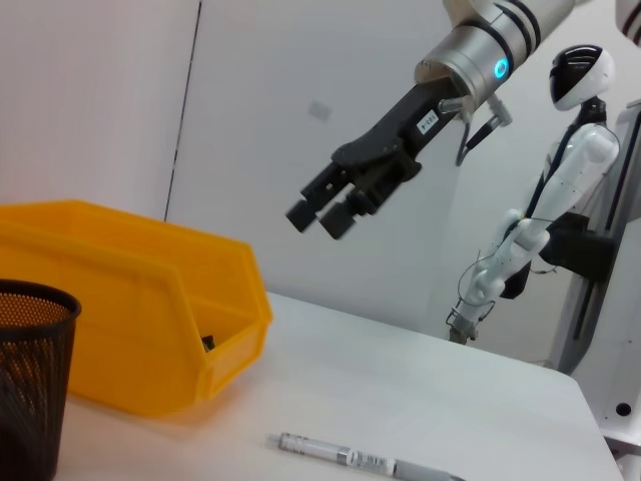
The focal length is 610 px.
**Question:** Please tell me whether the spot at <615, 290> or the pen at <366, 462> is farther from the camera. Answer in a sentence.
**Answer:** Of the spot at <615, 290> and the pen at <366, 462>, the one with the larger depth is the spot at <615, 290>.

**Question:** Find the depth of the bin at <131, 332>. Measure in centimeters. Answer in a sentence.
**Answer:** The bin at <131, 332> has a depth from the camera of 42.6 cm.

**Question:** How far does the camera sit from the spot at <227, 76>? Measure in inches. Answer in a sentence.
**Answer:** The camera is separated from the spot at <227, 76> by 34.3 in.

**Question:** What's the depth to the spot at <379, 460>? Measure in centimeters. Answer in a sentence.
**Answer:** Seen from the camera, the spot at <379, 460> lies at a depth of 44.0 cm.

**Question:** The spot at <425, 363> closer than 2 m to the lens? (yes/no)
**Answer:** Yes

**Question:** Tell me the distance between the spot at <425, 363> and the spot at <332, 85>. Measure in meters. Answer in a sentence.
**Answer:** Measured point to point, the spot at <425, 363> and the spot at <332, 85> are 0.392 m apart.

